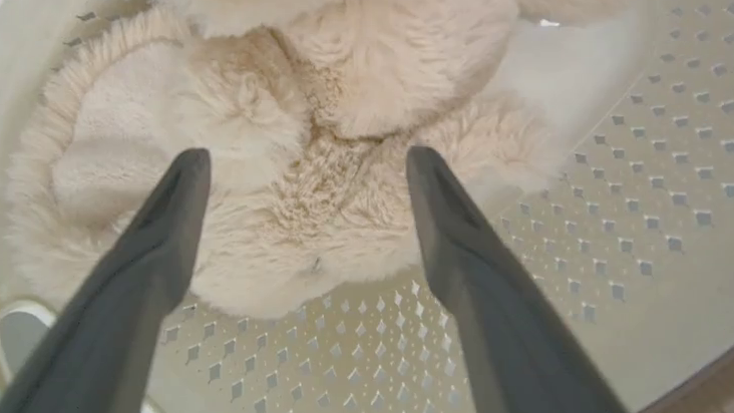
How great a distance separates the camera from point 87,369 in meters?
0.064

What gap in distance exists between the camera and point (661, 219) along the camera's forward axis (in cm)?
19.8

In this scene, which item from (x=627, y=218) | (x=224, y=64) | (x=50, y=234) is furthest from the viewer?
(x=627, y=218)

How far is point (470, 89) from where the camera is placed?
184 millimetres

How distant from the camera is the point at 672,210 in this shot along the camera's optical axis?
0.642 feet

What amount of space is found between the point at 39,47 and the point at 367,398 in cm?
20.7

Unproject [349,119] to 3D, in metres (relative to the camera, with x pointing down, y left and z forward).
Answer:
(-0.031, 0.007, 0.177)

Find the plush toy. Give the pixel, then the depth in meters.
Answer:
(333,26), 0.146 meters

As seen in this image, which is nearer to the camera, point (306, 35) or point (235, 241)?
point (306, 35)

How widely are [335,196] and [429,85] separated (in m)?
0.054

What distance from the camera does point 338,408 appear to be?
245 millimetres

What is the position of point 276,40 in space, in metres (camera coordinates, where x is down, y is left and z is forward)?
(-0.054, 0.030, 0.154)

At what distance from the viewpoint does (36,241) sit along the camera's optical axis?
17.7cm

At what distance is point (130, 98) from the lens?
0.168m

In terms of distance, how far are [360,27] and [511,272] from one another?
10.0 centimetres

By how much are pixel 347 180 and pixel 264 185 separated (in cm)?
3.3

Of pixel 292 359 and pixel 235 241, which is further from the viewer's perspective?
pixel 292 359

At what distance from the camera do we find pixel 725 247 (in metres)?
0.168
